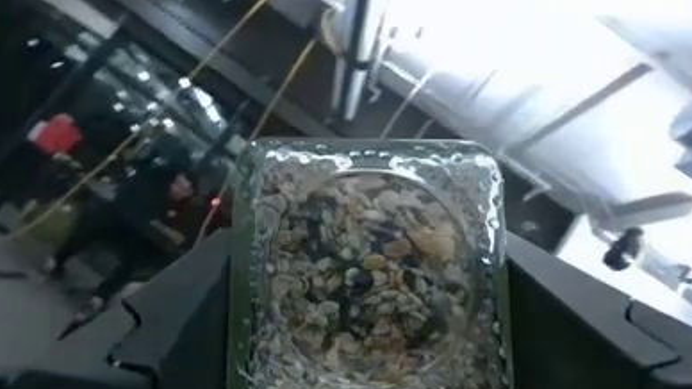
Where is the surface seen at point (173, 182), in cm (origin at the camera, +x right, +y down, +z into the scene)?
(-128.6, -8.9, 423.9)

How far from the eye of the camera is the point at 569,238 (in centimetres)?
435.5

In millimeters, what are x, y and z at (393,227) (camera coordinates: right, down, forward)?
(7, 5, 91)

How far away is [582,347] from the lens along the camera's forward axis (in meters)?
0.075

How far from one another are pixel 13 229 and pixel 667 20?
14.597 feet

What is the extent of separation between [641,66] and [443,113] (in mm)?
1766

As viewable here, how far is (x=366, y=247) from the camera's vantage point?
9.0cm

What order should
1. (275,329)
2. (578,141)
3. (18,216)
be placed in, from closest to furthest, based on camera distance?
1. (275,329)
2. (578,141)
3. (18,216)

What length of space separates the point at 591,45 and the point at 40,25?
4174mm

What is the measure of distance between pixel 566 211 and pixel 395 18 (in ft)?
6.591

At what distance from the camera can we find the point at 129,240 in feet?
13.643

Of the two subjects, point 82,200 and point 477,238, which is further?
point 82,200

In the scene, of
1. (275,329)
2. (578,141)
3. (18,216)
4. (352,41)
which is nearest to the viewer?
(275,329)

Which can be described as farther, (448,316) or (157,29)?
(157,29)

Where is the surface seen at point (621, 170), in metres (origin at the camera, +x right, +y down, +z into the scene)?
(1.783, -0.163, 3.845)

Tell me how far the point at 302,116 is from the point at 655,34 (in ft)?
8.370

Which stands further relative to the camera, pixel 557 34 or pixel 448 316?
pixel 557 34

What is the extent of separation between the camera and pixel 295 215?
0.089 meters

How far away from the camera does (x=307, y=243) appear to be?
0.292 ft

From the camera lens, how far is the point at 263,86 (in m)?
4.598

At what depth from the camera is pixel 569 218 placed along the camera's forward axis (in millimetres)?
4533

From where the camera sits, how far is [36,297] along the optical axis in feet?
11.888
